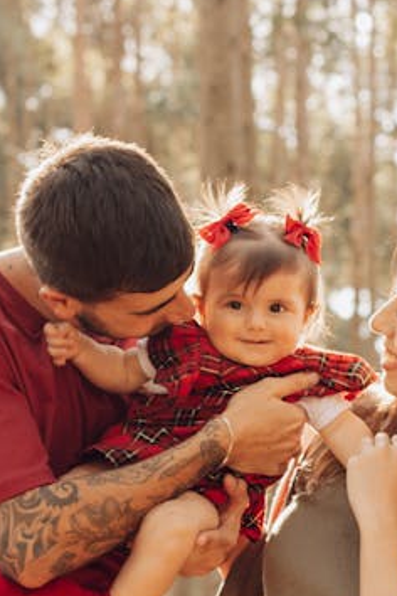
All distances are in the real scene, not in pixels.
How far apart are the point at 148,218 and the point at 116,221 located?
4cm

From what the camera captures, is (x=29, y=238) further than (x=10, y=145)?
No

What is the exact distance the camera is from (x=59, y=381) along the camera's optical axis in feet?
7.37

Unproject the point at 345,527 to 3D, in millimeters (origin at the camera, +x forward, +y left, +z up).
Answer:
(2249, -210, -328)

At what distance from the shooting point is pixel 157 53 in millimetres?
14348

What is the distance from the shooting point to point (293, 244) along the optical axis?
244 cm

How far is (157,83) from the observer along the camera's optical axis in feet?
45.0

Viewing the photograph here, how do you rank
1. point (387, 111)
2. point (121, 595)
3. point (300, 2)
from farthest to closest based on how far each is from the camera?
point (387, 111), point (300, 2), point (121, 595)

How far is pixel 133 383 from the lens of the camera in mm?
2310

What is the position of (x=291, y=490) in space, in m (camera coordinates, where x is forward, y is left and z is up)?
(2.43, -0.14, -0.30)

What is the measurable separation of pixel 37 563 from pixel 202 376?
0.48 meters

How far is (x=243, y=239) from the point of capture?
7.97ft

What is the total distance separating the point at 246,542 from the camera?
2.39 metres

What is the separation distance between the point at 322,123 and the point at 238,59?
335 inches

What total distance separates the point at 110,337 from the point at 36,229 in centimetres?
20

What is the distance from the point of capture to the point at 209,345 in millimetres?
2379

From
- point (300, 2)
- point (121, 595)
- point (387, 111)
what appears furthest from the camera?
point (387, 111)

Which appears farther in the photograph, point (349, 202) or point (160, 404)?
point (349, 202)

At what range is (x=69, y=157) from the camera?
2.13 metres

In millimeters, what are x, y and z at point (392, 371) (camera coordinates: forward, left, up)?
(2282, -280, -106)

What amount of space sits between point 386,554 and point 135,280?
0.49 metres

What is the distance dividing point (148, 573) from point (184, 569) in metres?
0.15

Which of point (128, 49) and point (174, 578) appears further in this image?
point (128, 49)
